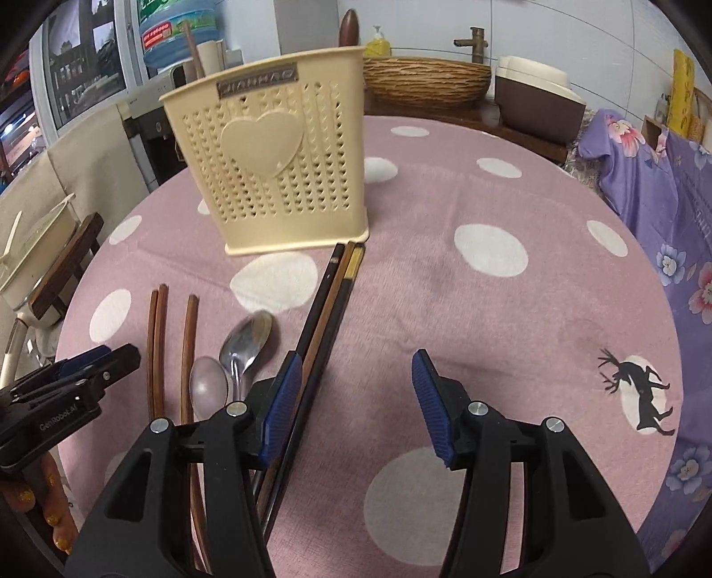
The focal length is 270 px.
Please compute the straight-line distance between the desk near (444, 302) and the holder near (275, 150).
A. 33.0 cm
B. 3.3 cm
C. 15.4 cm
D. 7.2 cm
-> C.
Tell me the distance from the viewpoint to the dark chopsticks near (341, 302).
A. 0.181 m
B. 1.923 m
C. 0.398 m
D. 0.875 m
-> A.
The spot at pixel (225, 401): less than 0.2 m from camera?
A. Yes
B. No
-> A.
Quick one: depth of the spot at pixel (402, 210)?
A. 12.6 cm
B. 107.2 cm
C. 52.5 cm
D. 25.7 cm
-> D.
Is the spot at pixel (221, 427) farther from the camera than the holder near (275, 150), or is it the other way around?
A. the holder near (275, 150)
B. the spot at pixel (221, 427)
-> A.
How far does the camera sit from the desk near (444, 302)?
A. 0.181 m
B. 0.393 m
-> A.
